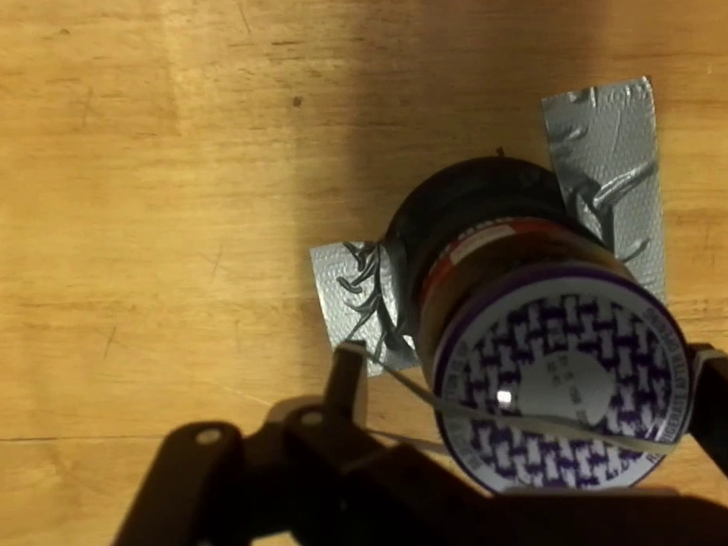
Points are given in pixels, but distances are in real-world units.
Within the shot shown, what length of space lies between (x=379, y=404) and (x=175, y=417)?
0.10m

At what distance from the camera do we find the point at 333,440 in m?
0.11

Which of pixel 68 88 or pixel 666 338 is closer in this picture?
pixel 666 338

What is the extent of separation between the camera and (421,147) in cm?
26.1

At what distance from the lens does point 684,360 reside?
0.14 metres

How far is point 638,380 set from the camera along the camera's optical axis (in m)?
0.14

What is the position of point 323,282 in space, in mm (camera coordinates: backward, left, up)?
(-281, 19, -5)

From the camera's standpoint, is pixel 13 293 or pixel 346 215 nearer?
pixel 346 215

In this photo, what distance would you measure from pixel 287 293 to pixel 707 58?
0.709ft

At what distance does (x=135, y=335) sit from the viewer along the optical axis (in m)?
0.30

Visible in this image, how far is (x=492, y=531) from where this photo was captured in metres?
0.08

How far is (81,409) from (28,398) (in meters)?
0.03

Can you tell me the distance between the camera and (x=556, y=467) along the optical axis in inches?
5.82

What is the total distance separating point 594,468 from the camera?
147 mm

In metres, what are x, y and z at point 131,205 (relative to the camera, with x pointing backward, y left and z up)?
(-0.278, 0.107, 0.031)

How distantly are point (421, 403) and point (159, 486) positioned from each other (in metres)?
0.21

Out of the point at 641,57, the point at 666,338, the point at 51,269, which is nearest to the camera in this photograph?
the point at 666,338

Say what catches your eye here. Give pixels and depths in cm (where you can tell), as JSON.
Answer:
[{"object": "black holder", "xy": [473, 189], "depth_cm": 25.0}, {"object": "jar", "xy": [573, 350], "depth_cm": 14.3}, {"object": "pale band", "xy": [536, 425]}]
